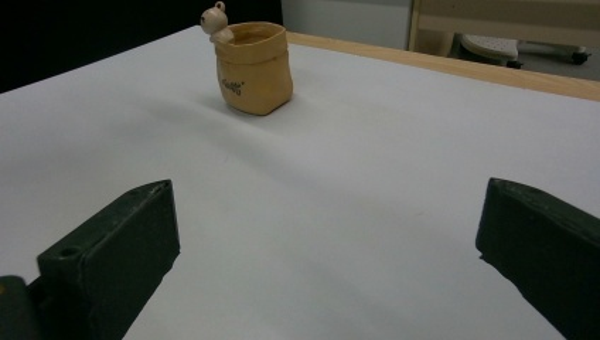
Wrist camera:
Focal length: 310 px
How far back from the lens is the tan cup?
a) 51.7 cm
b) 89.1 cm
c) 30.0 cm
Answer:
c)
In this image, is the tan cup narrower than 20 cm?
a) No
b) Yes
Answer:
b)
